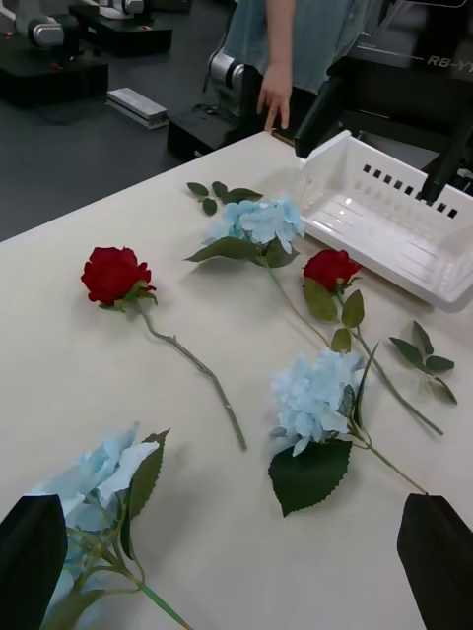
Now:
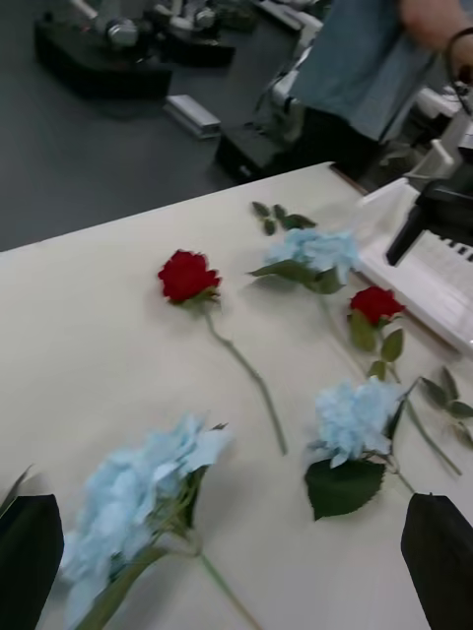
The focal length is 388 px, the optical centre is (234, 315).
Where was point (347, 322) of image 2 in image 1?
[303, 293]
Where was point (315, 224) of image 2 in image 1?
[261, 196]
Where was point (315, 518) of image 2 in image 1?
[284, 514]
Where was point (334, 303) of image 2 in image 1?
[288, 275]
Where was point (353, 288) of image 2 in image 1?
[307, 256]
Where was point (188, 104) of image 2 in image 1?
[131, 97]
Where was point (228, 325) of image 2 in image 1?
[169, 319]
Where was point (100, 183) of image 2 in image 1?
[50, 193]
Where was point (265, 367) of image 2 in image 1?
[215, 358]
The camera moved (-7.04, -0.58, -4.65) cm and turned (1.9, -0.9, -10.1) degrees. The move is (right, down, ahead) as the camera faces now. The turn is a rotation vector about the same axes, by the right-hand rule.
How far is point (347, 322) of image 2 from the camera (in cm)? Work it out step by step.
Match in image 1: (303, 293)
Lens distortion: small
Corrected for the turn = (303, 293) rotated by (-1.9, 0.9, 10.1) degrees = (311, 319)
Parallax in x = 311 - 347 = -36 px
Pixels from centre = 311 - 234 = 77 px
Depth = (focal length × move right - pixels from centre × move ahead) / parallax = (388 × (-7.04) - 77 × (-4.65)) / (-36) = (-2731.52 - (-358.05)) / (-36) = -2373.47 / (-36) = 65.9 cm
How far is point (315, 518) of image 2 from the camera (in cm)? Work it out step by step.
Match in image 1: (284, 514)
Lens distortion: small
Corrected for the turn = (284, 514) rotated by (-1.9, 0.9, 10.1) degrees = (254, 537)
Parallax in x = 254 - 315 = -61 px
Pixels from centre = 254 - 234 = 20 px
Depth = (focal length × move right - pixels from centre × move ahead) / parallax = (388 × (-7.04) - 20 × (-4.65)) / (-61) = (-2731.52 - (-93)) / (-61) = -2638.52 / (-61) = 43.3 cm
